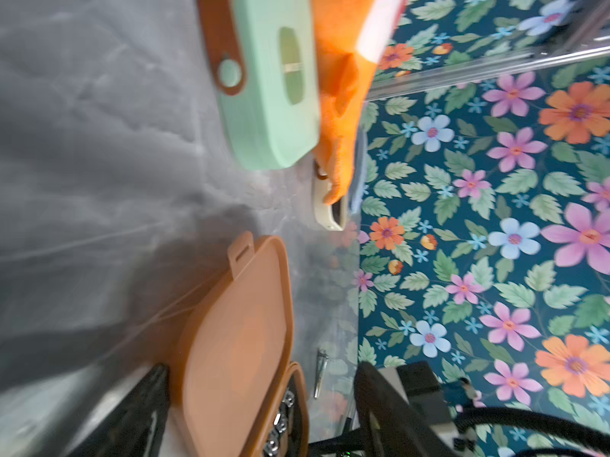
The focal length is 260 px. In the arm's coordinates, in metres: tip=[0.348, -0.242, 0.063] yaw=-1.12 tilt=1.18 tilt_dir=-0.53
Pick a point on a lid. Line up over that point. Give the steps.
Lid: at (238, 339)
Where the gripper would land: (208, 359)
Offset right in the picture ~ 0.023 m
Offset up in the picture ~ 0.001 m
Picture right, in the arm's axes = (cos(yaw), sin(yaw)) = (cos(-1.12), sin(-1.12)) = (0.436, -0.900)
Picture up, in the arm's axes = (-sin(yaw), cos(yaw)) = (0.900, 0.436)
Move = offset right * picture right + offset up * picture up = 0.023 * (0.436, -0.900) + 0.001 * (0.900, 0.436) = (0.011, -0.020) m
Goal = tip + move = (0.348, -0.242) + (0.011, -0.020) = (0.359, -0.262) m
Distance to move = sqrt(0.011**2 + (-0.020)**2) = 0.023 m
Lined up already (within 0.02 m)? 0.023 >= 0.02, so no
